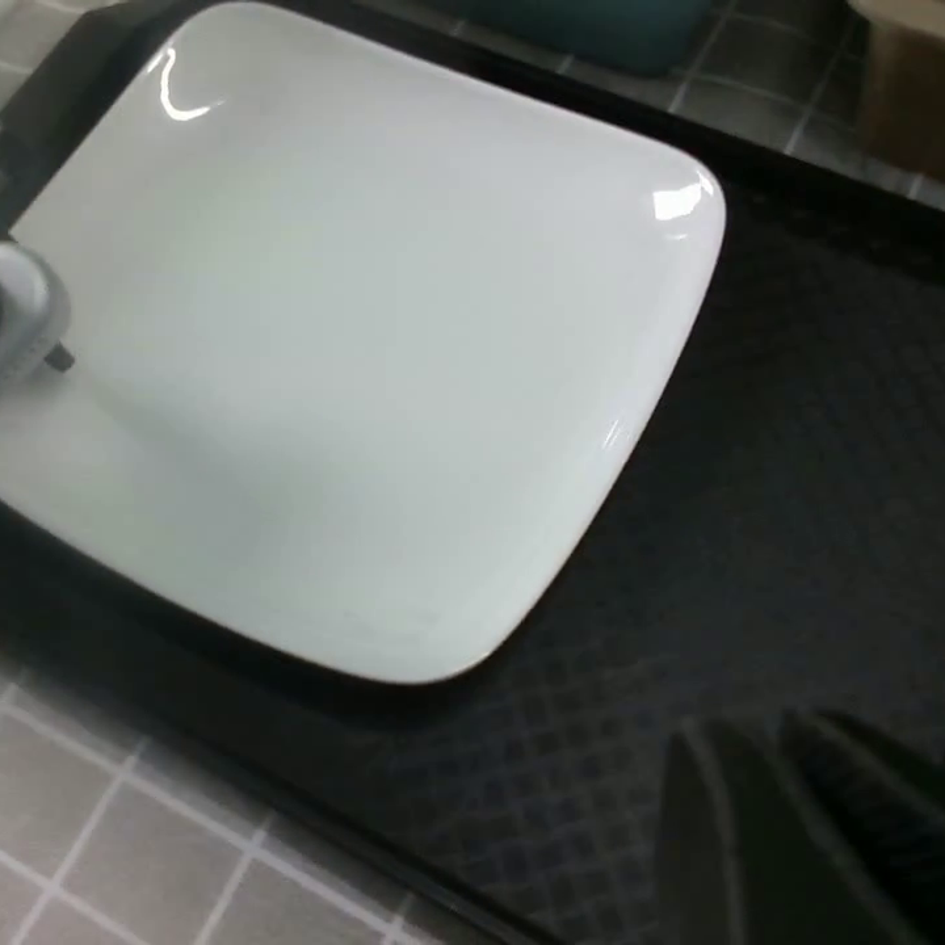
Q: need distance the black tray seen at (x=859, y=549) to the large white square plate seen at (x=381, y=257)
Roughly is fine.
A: 0.20m
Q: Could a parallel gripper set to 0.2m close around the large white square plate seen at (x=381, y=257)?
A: no
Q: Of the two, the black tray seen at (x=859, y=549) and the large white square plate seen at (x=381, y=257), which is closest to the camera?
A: the black tray
